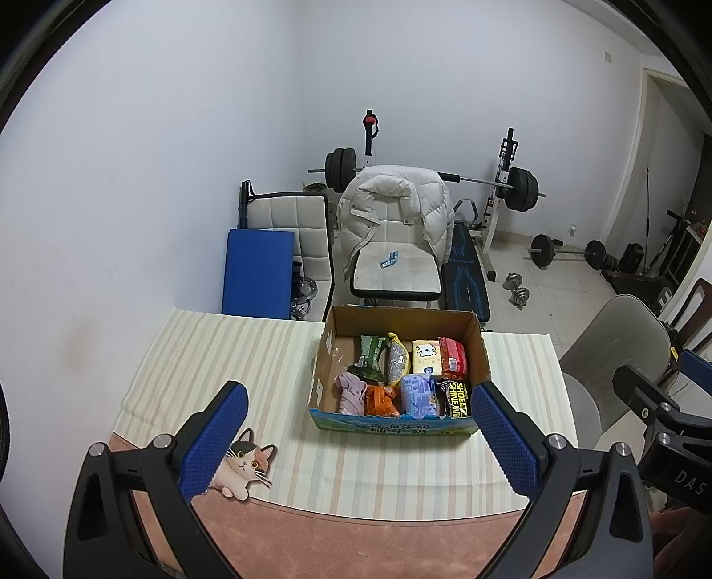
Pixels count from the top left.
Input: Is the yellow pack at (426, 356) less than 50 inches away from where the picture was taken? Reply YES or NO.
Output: YES
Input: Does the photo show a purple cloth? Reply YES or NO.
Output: YES
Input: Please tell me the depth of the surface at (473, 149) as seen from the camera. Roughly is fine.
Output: 71 inches
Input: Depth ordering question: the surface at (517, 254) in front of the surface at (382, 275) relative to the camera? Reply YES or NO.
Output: NO
